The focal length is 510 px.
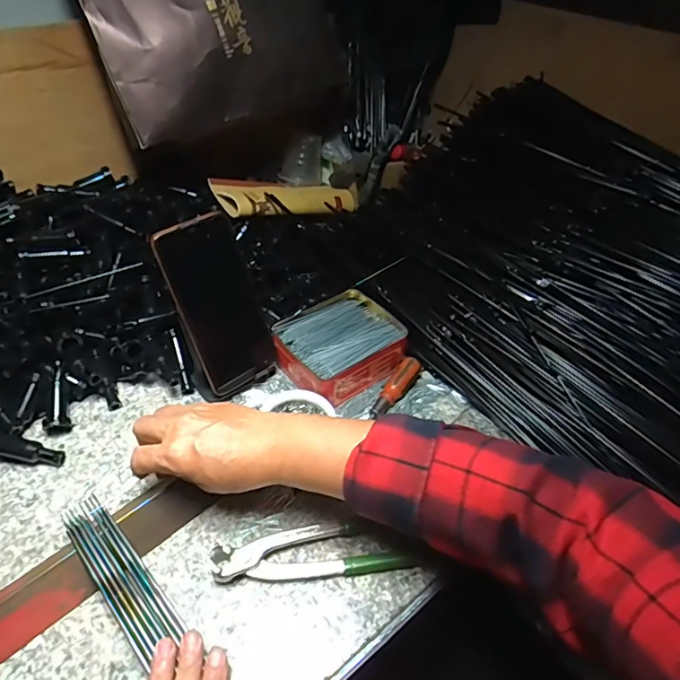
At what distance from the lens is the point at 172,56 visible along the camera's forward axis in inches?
21.20

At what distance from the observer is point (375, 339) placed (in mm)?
546

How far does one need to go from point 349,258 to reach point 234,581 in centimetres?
37.9

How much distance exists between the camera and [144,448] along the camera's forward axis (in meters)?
0.394

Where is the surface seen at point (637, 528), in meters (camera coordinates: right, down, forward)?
(0.163, 0.104, 0.278)

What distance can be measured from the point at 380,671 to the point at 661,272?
50.4cm

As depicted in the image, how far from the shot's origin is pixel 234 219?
25.62 inches

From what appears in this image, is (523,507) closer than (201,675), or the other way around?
(523,507)

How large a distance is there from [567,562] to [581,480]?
48mm

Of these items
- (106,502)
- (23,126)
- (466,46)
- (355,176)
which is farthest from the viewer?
(466,46)

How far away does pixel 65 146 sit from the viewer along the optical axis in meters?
0.611

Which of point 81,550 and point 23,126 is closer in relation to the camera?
point 81,550

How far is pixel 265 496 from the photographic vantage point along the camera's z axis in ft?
1.479

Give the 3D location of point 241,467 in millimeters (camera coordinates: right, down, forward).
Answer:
(-73, 95, 375)

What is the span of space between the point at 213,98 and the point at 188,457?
42.0cm

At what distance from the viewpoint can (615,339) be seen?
0.504 m

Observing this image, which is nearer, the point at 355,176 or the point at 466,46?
the point at 355,176

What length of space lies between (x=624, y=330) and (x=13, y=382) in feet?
1.972

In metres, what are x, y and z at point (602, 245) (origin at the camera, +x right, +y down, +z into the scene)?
(0.280, -0.101, 0.540)

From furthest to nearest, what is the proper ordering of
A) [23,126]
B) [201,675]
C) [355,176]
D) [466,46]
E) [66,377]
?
[466,46], [355,176], [23,126], [66,377], [201,675]

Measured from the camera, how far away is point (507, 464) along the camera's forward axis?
1.055 ft

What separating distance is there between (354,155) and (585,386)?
18.32 inches

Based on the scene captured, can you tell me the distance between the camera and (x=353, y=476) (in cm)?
34.9
